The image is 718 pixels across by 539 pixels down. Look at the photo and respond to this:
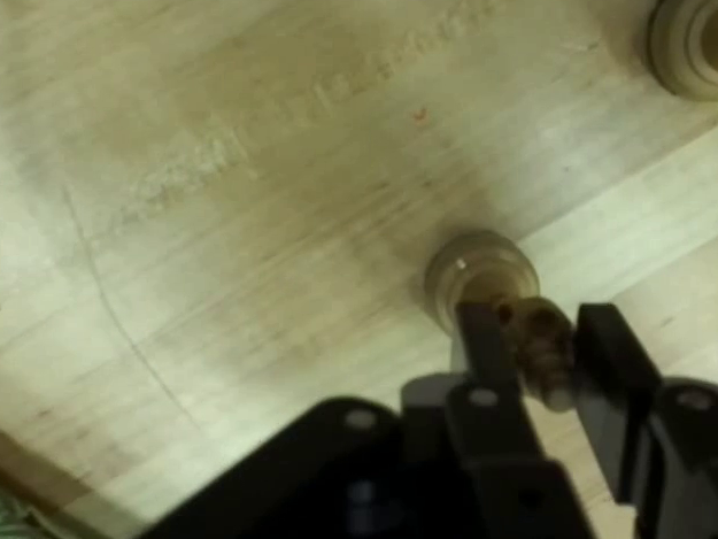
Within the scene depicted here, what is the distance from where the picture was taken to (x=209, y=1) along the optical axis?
18.9 centimetres

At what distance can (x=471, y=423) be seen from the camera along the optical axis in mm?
119

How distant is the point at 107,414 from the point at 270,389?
0.135 feet

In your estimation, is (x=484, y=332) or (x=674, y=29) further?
(x=674, y=29)

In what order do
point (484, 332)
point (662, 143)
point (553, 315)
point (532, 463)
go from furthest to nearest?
point (662, 143), point (553, 315), point (484, 332), point (532, 463)

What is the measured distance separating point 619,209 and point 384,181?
0.060 meters

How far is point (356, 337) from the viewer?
214 mm

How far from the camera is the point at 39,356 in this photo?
0.209 m

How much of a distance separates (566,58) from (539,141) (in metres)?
0.021

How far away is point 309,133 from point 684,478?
12.0 cm

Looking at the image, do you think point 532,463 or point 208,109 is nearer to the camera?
point 532,463

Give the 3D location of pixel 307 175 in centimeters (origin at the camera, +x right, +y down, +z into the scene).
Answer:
(-1.2, -2.2, 20.1)

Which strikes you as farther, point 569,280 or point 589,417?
point 569,280

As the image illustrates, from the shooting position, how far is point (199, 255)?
20.5cm

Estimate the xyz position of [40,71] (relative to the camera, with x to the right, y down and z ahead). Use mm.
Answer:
(-71, -44, 190)

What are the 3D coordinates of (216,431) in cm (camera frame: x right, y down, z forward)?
(-3.7, 4.2, 21.9)

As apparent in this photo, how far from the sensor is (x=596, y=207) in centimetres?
20.8

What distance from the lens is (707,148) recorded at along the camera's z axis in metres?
0.206

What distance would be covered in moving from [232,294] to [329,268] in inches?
0.97

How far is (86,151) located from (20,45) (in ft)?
0.086

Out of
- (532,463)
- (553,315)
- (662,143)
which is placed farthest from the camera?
(662,143)

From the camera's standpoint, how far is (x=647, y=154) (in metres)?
0.206

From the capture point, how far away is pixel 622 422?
0.138 meters
